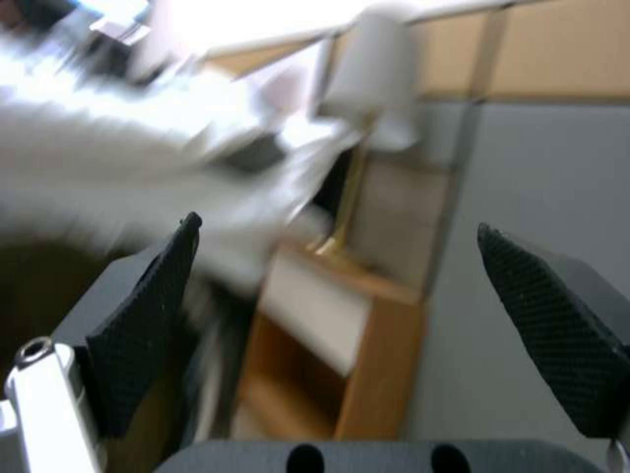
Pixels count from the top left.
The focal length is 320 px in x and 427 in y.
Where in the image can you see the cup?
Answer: I don't see any cup in this image.
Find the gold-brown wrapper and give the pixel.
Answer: I don't see the gold-brown wrapper anywhere in the frame.
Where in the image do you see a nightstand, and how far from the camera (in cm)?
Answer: (328, 341), 81.9cm
